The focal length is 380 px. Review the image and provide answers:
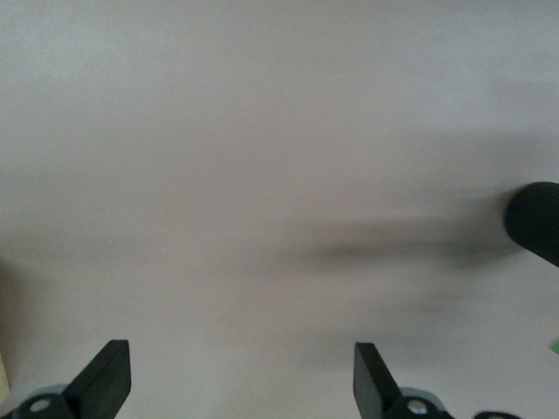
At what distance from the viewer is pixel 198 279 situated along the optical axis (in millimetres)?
560

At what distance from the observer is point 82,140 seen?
0.499 m

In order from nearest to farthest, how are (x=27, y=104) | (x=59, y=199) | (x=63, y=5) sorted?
(x=63, y=5) < (x=27, y=104) < (x=59, y=199)

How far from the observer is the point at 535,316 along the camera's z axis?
591 mm

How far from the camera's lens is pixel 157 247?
0.544 metres

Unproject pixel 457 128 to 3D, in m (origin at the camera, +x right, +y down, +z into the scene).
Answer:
(0.236, -0.107, 0.508)

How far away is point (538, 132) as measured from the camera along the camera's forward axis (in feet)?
1.680

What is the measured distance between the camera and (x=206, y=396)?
2.034 feet

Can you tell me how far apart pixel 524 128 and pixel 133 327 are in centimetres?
62.7

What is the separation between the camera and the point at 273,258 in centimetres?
55.4

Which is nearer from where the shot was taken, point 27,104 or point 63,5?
point 63,5

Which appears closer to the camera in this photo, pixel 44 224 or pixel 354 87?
pixel 354 87

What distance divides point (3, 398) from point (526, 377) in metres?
0.848

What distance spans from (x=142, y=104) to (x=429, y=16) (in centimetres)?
37.5

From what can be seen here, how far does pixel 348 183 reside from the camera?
0.525m

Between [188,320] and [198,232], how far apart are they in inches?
5.76

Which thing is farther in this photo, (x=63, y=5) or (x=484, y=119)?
(x=484, y=119)

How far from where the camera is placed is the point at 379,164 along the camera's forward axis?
0.518 meters

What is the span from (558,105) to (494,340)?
0.357 meters

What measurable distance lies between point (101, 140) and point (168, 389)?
40.7cm

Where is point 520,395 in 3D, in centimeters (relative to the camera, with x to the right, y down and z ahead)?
(39.8, 30.9, 63.3)

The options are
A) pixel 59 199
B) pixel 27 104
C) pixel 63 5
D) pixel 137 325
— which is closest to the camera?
pixel 63 5

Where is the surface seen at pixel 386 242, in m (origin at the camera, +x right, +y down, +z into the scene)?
(0.154, 0.047, 0.550)
